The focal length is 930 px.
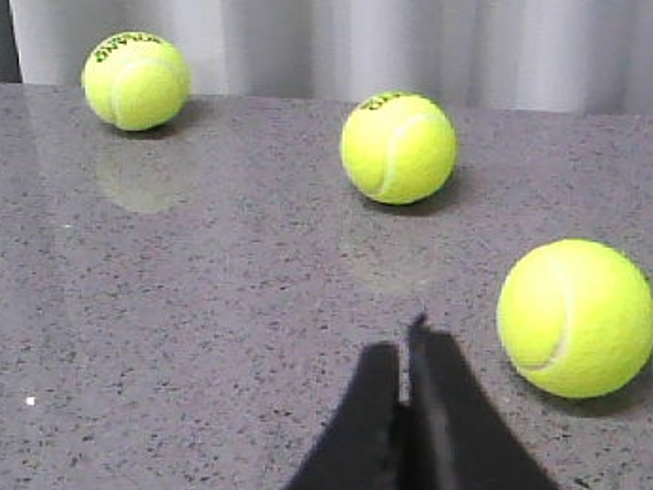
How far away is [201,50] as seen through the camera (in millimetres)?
693

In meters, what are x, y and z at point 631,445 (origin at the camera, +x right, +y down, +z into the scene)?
(0.123, 0.081, 0.380)

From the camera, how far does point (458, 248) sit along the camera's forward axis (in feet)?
1.675

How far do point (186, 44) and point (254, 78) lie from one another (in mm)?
57

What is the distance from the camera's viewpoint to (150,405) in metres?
0.411

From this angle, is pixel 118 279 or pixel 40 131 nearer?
pixel 118 279

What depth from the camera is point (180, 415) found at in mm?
405

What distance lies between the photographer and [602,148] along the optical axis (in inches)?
24.20

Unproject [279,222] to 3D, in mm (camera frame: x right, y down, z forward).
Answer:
(-27, -13, 538)

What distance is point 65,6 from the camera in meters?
0.700

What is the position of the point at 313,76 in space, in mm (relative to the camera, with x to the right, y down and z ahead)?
(-11, -132, 726)

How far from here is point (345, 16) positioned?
681mm

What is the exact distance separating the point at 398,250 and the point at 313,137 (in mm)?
155

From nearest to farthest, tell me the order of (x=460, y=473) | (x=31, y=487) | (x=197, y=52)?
(x=460, y=473) → (x=31, y=487) → (x=197, y=52)

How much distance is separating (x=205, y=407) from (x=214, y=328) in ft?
0.179

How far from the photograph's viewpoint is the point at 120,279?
0.493 m

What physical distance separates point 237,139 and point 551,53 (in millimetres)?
234

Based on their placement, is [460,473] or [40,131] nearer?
[460,473]

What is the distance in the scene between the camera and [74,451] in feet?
1.279

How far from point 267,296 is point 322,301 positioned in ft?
0.093

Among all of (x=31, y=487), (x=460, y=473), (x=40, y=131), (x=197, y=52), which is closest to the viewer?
(x=460, y=473)

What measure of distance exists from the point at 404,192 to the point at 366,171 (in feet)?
0.081

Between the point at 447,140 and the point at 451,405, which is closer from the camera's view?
the point at 451,405
